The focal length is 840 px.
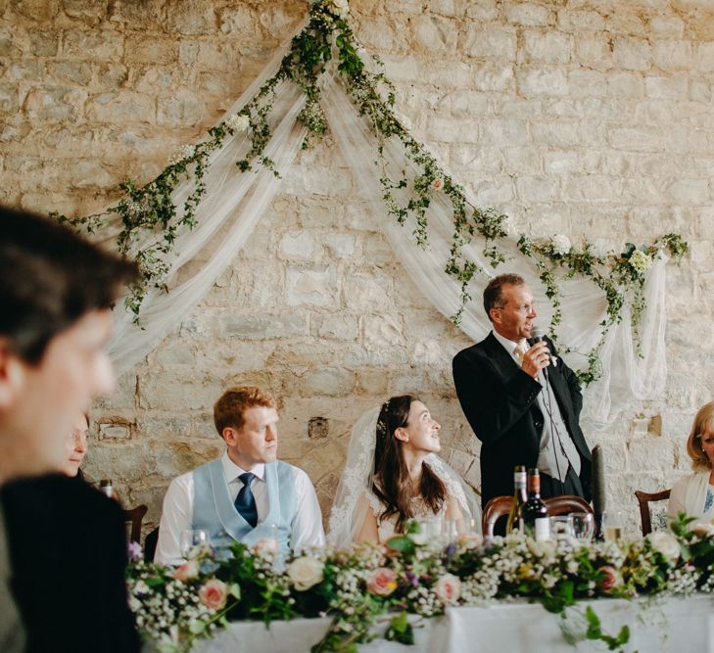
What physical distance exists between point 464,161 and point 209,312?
169 centimetres

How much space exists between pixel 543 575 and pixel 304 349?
250 centimetres

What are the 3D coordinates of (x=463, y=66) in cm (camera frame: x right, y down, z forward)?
(62, -152, 489)

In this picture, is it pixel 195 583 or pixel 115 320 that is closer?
pixel 195 583

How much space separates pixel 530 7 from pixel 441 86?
2.52ft

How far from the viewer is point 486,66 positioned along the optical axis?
491 cm

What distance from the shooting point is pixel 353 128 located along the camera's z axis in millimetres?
4672

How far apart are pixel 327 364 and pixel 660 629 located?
2582 millimetres

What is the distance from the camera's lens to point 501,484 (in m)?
3.93

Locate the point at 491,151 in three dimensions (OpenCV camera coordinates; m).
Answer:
(0.77, -1.01, 4.83)

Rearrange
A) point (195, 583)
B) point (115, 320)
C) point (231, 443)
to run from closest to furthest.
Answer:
point (195, 583) → point (231, 443) → point (115, 320)

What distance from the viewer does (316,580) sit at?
2062 millimetres

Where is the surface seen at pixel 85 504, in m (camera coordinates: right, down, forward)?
(-0.34, 0.22, 1.04)

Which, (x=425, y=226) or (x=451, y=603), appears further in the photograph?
(x=425, y=226)

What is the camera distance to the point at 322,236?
4625mm

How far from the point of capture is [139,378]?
437 centimetres

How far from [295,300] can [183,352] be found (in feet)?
2.16

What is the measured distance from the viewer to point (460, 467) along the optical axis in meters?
4.44

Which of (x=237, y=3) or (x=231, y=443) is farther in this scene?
(x=237, y=3)

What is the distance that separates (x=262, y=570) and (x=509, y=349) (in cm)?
229

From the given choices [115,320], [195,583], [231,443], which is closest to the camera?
[195,583]

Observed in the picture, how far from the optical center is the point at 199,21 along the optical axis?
15.5 ft

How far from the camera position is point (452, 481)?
12.7 ft
